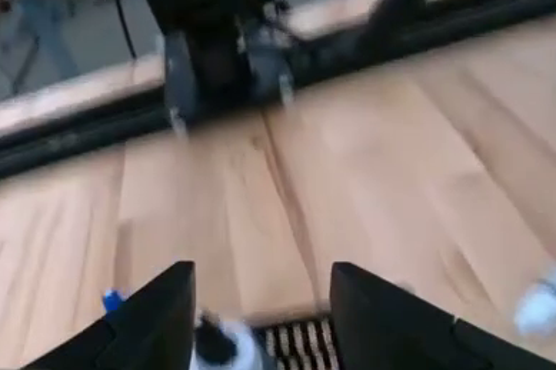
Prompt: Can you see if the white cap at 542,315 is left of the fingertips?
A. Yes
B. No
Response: B

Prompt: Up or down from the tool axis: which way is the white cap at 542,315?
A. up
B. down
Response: B

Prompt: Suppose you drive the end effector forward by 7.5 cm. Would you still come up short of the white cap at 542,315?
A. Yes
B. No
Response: A

